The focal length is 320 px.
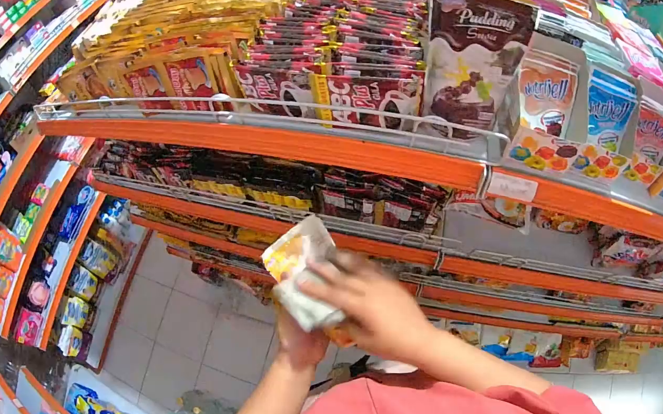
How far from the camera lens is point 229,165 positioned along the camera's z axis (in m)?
0.537

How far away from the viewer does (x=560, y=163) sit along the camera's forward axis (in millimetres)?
281

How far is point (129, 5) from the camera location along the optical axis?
51.2 cm

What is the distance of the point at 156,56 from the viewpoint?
0.333 m

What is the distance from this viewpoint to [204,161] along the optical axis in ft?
1.796

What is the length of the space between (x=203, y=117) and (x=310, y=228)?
204 mm

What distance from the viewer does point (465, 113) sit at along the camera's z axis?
0.296 metres

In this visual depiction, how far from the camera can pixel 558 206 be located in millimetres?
319

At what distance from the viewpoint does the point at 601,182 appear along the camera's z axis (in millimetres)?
286

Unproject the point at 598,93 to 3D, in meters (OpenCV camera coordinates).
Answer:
(0.290, -0.128, 0.247)

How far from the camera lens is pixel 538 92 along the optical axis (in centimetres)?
28.5

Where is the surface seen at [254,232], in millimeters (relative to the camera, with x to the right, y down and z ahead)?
(-172, 57, 708)

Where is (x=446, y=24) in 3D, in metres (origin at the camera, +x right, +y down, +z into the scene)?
(0.096, -0.156, 0.230)
